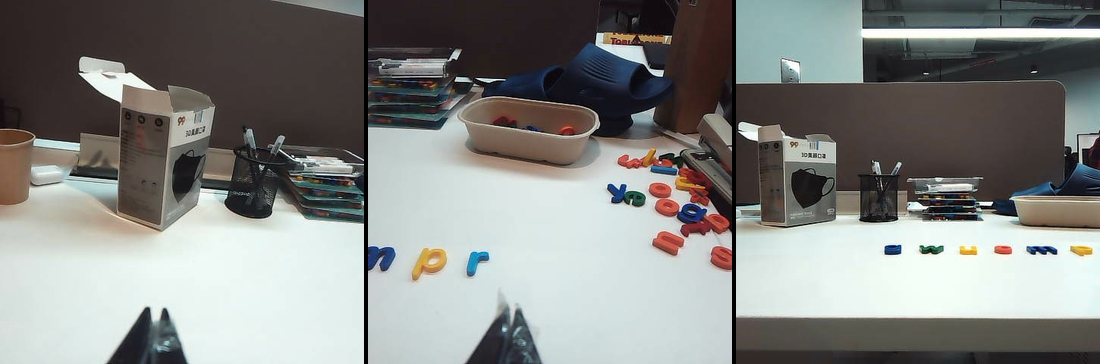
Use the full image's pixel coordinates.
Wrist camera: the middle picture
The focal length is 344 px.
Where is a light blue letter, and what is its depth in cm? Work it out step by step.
Position in the image: (477, 261)
Edge pixels: (466, 271), (483, 251)
Size in pixels = sqrt((483 - 466)^2 + (271 - 251)^2) = 26 px
True size ≈ 2.3 cm
Distance = focal length * true size / size in pixels = 344 * 2.3 / 26 = 30.4 cm
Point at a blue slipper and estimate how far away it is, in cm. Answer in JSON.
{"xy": [599, 84], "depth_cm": 49.4}
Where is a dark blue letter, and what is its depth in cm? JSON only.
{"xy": [373, 259], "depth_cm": 29.6}
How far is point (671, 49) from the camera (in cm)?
52.5
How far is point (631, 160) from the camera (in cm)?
46.1
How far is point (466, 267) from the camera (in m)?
0.29
